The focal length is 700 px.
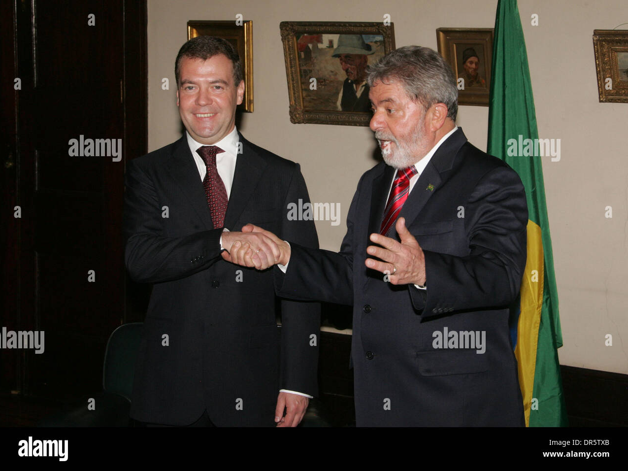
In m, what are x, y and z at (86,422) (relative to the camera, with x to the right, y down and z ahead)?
(-1.00, 0.82, 3.05)

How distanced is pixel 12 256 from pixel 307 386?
352cm

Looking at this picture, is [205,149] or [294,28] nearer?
[205,149]

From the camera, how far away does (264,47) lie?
4.56 m

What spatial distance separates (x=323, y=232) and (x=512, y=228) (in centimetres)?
254

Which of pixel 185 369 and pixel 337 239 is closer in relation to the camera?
pixel 185 369

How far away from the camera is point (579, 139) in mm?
3846

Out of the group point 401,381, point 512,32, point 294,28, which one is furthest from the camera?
point 294,28

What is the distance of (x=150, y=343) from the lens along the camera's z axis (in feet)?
8.23

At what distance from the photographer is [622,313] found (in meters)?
3.84

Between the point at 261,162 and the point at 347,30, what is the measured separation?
6.36 ft

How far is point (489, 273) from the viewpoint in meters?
2.02

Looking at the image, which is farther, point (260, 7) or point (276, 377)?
point (260, 7)

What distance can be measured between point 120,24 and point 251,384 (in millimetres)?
3200

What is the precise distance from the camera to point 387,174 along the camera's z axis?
255 cm

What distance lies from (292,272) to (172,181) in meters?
0.56

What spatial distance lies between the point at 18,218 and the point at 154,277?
3.21 metres

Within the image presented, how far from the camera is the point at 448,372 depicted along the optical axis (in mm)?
2174

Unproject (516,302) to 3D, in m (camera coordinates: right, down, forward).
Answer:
(1.06, 0.35, 3.66)

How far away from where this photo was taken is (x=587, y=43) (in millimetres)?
3754

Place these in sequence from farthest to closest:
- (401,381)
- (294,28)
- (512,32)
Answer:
(294,28)
(512,32)
(401,381)

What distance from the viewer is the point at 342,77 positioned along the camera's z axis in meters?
4.34

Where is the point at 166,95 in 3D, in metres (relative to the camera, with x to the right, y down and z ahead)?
(-1.03, -0.98, 4.89)
